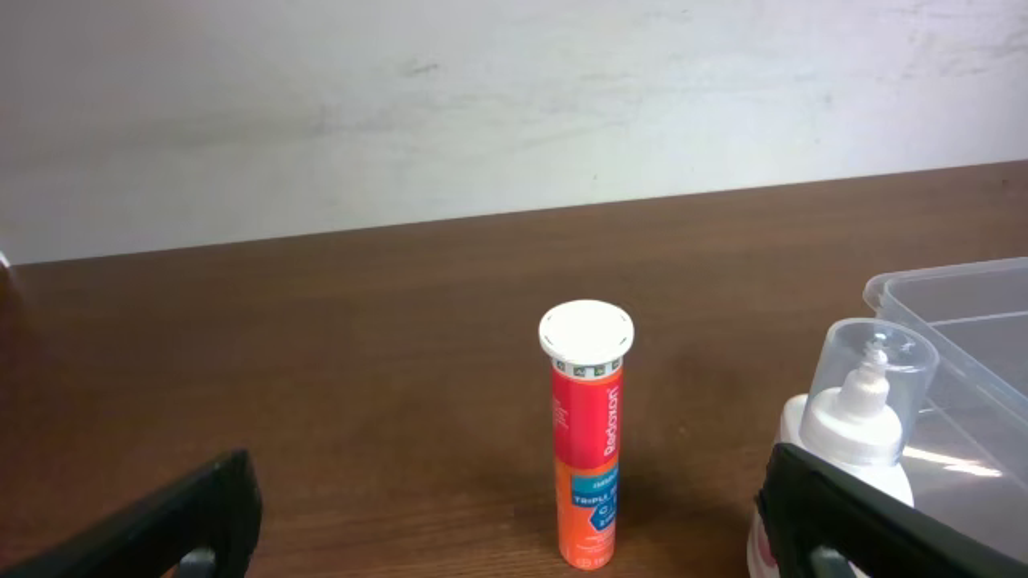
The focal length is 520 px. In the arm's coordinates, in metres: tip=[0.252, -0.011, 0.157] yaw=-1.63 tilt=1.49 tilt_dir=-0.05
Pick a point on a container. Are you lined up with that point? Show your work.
Container: at (961, 302)
Going straight down, the gripper lands: below the image
Offset right in the image ~ 0.224 m
Offset up in the image ~ 0.162 m
Image right, in the arm's axes = (cos(yaw), sin(yaw)) = (cos(-1.63), sin(-1.63)) = (-0.059, -0.998)
Image up, in the arm's axes = (-sin(yaw), cos(yaw)) = (0.998, -0.059)
Move = offset right * image right + offset up * image up = 0.224 * (-0.059, -0.998) + 0.162 * (0.998, -0.059) = (0.148, -0.233) m
Goal = tip + move = (0.252, -0.011) + (0.148, -0.233) = (0.400, -0.244) m
Distance to move = sqrt(0.148**2 + (-0.233)**2) = 0.276 m
Lined up (within 0.02 m)? 0.276 >= 0.02, so no
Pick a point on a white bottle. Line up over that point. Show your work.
White bottle: at (847, 423)
Going straight down, the gripper lands: below the image
Offset right in the image ~ 0.115 m
Offset up in the image ~ 0.071 m
Image right, in the arm's axes = (cos(yaw), sin(yaw)) = (cos(-1.63), sin(-1.63)) = (-0.059, -0.998)
Image up, in the arm's axes = (-sin(yaw), cos(yaw)) = (0.998, -0.059)
Move = offset right * image right + offset up * image up = 0.115 * (-0.059, -0.998) + 0.071 * (0.998, -0.059) = (0.064, -0.119) m
Goal = tip + move = (0.252, -0.011) + (0.064, -0.119) = (0.316, -0.130) m
Distance to move = sqrt(0.064**2 + (-0.119)**2) = 0.135 m
Lined up before the move (within 0.02 m)? 0.135 >= 0.02, so no
